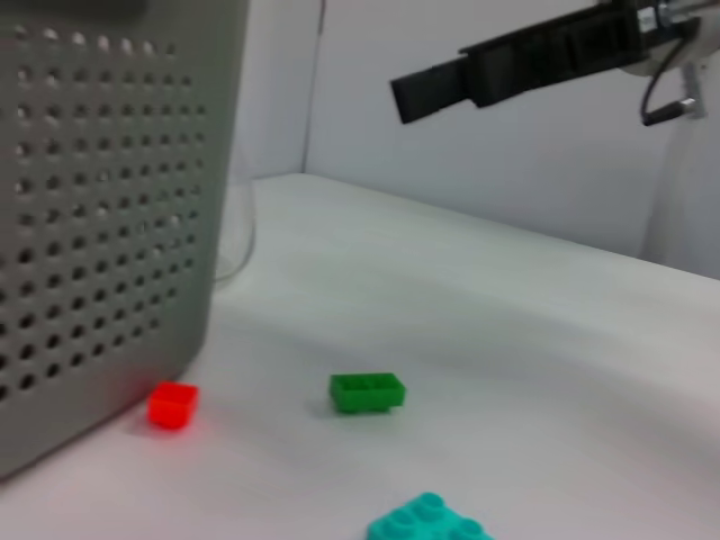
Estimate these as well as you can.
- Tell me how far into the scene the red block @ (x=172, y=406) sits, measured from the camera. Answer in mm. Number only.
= 266
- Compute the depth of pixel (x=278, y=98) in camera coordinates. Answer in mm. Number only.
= 753
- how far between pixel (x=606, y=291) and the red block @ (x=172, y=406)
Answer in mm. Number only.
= 398
